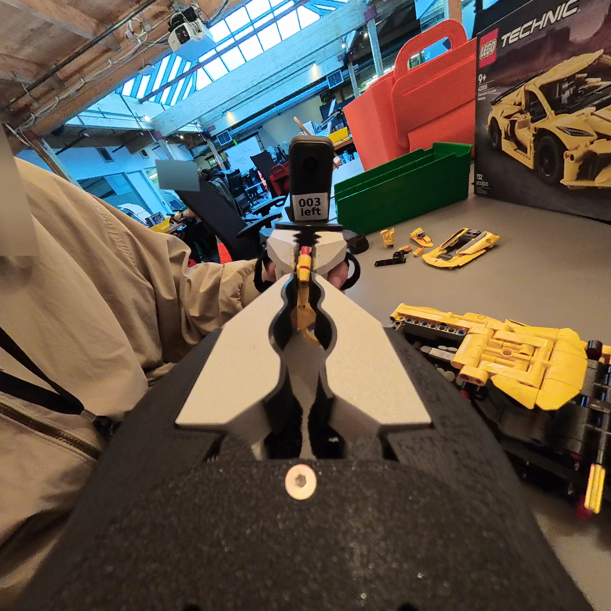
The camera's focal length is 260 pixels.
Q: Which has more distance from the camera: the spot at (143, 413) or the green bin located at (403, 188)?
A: Probably the green bin located at (403, 188).
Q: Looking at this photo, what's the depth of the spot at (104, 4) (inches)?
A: Close to 129.6in.
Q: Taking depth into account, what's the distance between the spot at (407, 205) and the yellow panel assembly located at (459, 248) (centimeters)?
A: Just about 20.1cm.
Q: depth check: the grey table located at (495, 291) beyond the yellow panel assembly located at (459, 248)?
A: No
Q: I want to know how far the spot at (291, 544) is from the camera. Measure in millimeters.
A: 42mm from the camera.
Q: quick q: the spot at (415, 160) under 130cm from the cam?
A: Yes
